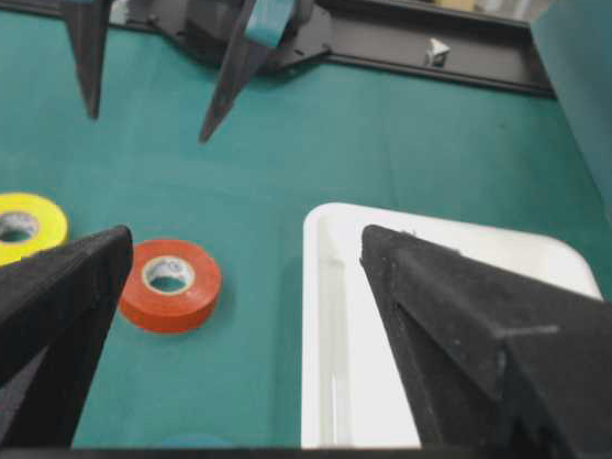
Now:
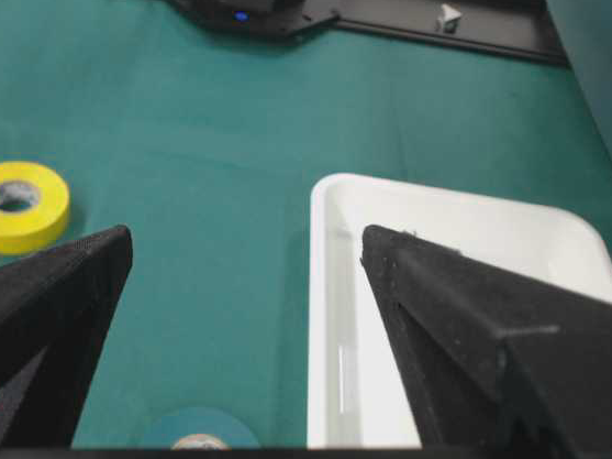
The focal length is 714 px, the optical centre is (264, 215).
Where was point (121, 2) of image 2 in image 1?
[118, 38]
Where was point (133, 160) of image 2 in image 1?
[130, 190]
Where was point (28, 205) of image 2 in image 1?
[26, 235]
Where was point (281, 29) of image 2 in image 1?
[274, 63]
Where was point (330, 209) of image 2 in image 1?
[322, 238]
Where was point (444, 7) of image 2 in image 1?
[433, 41]
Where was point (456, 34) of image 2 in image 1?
[445, 68]
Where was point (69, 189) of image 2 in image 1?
[68, 220]
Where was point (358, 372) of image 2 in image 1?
[351, 398]
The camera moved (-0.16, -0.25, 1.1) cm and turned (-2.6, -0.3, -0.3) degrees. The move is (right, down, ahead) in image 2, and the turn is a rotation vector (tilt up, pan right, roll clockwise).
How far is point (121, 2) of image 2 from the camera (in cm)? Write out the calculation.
In image 1: (118, 38)
Lens distortion: small
Without the rotation = (118, 38) rotated by (2.6, 0.3, 0.3) degrees = (121, 3)
Disparity in y = 3 - 2 = 1 px, too small to triangulate
Depth ≈ 70.4 cm
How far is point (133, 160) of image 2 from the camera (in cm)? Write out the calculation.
In image 1: (130, 190)
Lens distortion: small
Without the rotation = (130, 190) rotated by (2.6, 0.3, 0.3) degrees = (134, 157)
Disparity in y = 157 - 160 = -3 px, too small to triangulate
Depth ≈ 54.8 cm
